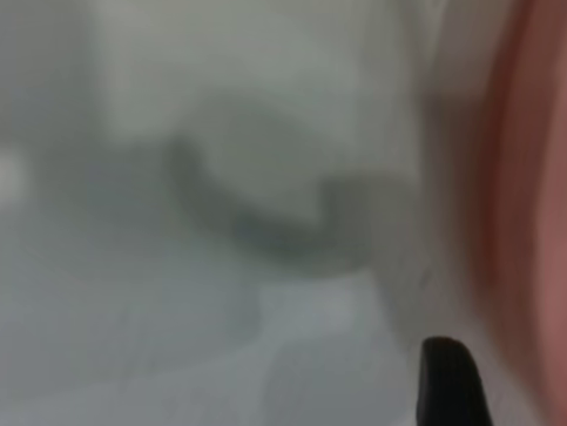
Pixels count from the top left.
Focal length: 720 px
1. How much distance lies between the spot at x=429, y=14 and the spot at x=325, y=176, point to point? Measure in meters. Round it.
~0.04 m
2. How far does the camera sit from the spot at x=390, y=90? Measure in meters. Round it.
~0.14 m
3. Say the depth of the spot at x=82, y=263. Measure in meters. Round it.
~0.12 m
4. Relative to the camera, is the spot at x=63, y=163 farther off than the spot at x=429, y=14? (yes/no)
no
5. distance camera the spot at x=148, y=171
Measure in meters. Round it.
~0.12 m
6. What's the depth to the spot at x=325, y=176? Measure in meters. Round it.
~0.14 m
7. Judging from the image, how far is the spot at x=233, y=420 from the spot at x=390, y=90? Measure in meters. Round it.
~0.07 m
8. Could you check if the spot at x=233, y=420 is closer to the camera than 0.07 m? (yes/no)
no
